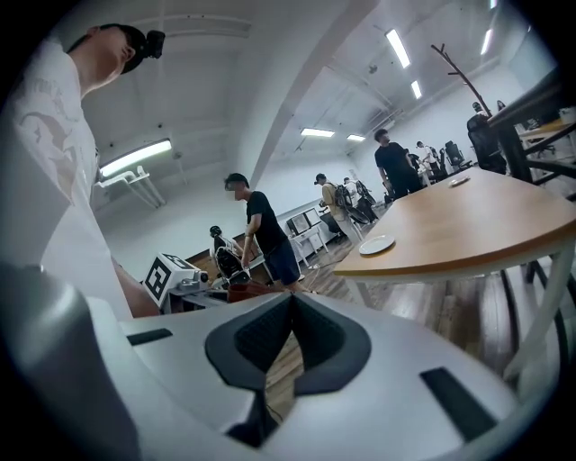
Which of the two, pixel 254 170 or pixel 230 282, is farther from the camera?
pixel 254 170

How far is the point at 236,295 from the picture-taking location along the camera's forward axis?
0.580 feet

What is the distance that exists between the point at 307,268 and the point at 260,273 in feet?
3.683

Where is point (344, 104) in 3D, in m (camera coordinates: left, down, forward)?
(-1.512, -3.476, 2.940)

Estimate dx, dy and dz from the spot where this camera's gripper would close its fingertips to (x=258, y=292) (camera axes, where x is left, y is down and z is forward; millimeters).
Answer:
(41, 44, 80)

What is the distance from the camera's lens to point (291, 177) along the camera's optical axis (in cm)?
403.5

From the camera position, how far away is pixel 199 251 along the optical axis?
2594mm

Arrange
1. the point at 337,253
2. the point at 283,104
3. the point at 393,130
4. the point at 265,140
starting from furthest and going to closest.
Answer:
the point at 393,130
the point at 337,253
the point at 265,140
the point at 283,104

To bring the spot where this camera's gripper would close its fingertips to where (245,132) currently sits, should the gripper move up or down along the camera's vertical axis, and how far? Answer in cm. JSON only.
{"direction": "up", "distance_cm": 158.1}

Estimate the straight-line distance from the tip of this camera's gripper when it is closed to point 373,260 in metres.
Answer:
0.454

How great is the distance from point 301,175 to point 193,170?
3.127 metres

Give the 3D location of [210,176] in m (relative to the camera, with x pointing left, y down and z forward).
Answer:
(2.039, -1.276, 3.000)

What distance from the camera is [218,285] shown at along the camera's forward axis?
1.821 meters

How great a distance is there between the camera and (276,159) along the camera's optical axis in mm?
3943

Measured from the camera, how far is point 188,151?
2172 mm

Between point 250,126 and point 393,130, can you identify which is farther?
point 393,130

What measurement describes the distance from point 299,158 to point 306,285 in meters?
3.999

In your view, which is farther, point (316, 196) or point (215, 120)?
point (316, 196)

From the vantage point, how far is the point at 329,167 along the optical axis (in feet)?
16.176

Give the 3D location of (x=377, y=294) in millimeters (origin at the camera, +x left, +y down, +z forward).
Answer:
(-888, 703, 1171)

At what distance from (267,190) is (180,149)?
89.71 inches

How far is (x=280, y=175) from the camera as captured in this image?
389.1cm

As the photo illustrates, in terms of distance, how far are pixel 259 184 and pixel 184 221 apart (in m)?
2.072

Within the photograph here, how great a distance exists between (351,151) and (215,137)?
5549mm

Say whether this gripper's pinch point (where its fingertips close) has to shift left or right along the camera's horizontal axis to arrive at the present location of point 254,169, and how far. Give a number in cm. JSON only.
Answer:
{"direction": "left", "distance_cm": 61.8}

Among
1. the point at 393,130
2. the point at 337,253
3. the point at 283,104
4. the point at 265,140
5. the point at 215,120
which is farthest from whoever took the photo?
the point at 393,130

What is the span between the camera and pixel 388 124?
3931 mm
